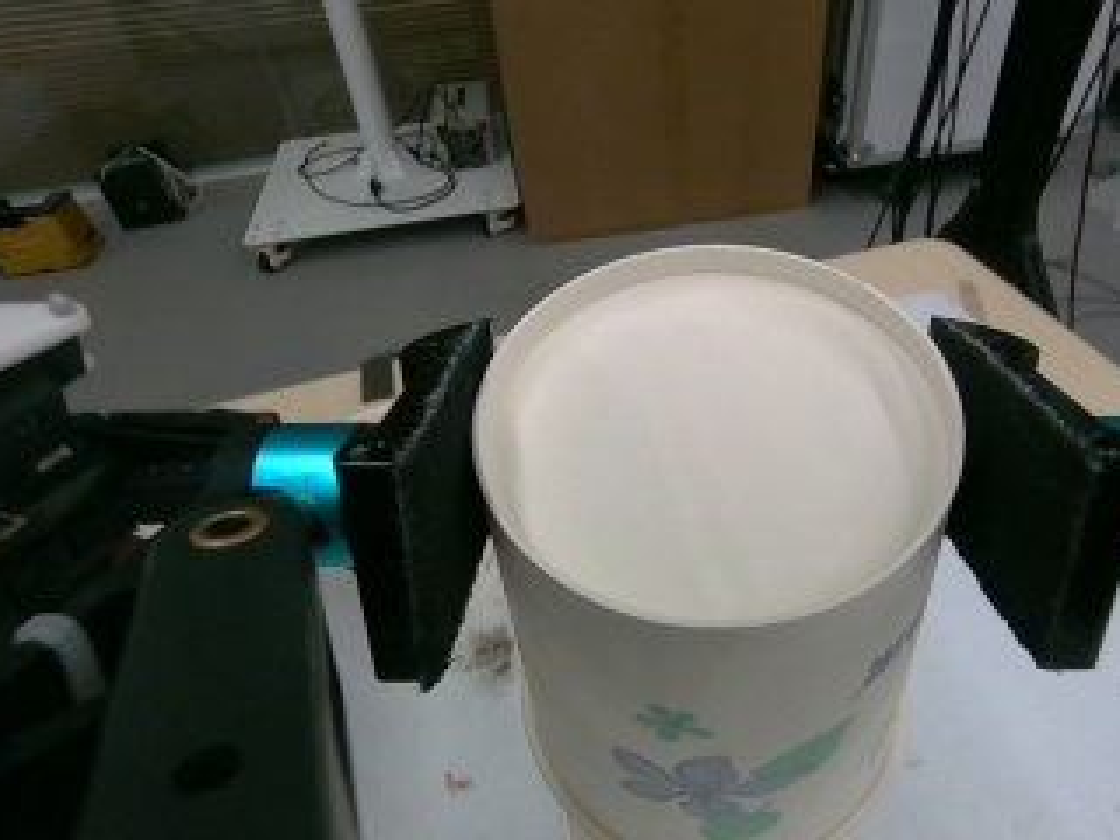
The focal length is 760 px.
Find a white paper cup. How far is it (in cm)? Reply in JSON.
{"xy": [719, 428], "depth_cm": 9.2}
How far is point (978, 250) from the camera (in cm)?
128.8
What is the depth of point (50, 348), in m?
0.210
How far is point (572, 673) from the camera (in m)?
0.090
